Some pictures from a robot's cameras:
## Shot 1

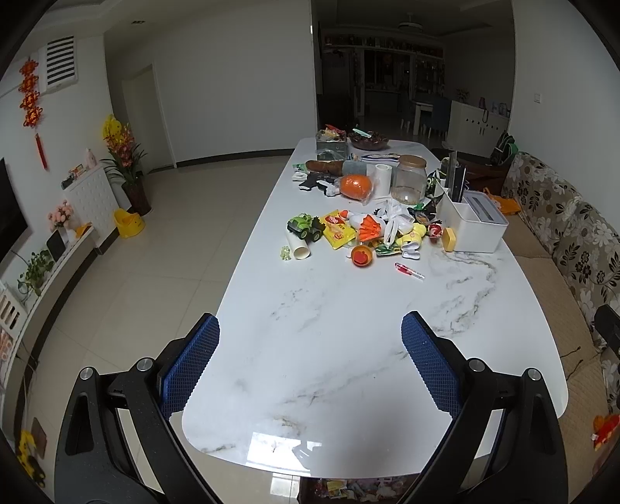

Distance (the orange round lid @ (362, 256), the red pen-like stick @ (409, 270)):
12 cm
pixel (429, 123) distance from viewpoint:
402 cm
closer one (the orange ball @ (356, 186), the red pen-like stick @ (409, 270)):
The red pen-like stick
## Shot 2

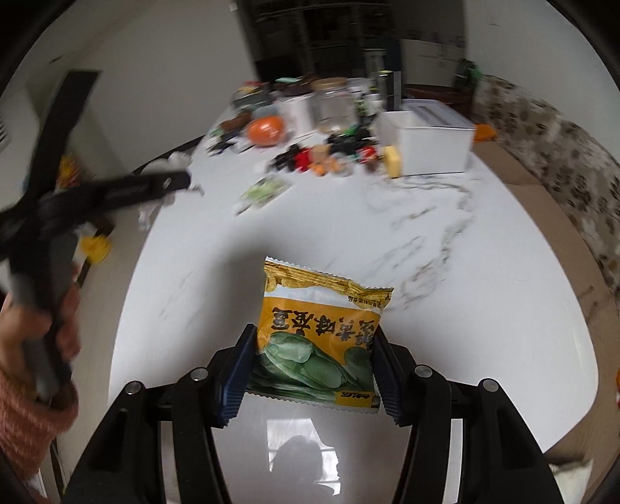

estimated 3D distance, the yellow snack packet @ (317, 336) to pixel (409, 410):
5 cm
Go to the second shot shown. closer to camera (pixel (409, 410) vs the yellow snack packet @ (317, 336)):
Pixel (409, 410)
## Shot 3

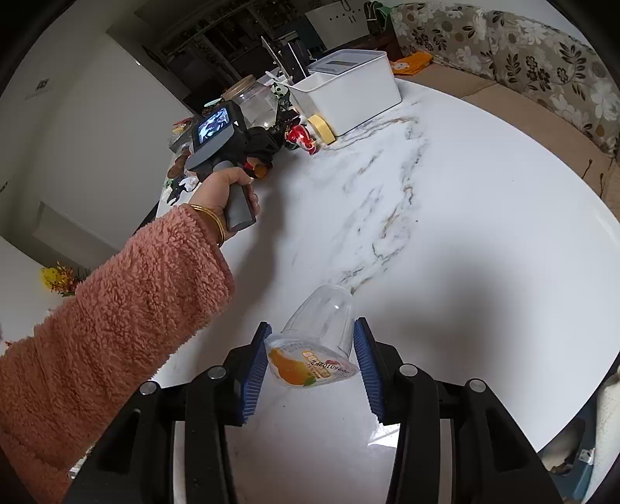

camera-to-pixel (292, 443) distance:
20 cm
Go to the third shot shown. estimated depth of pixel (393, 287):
22 cm
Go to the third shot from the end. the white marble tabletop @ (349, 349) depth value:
39 cm
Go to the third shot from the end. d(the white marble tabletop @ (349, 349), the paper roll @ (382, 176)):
57 cm
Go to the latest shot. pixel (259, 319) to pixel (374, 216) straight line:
19 cm
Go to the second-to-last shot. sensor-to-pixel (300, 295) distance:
11 cm
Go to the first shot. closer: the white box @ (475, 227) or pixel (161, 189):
The white box @ (475, 227)
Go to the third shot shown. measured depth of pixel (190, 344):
33 cm
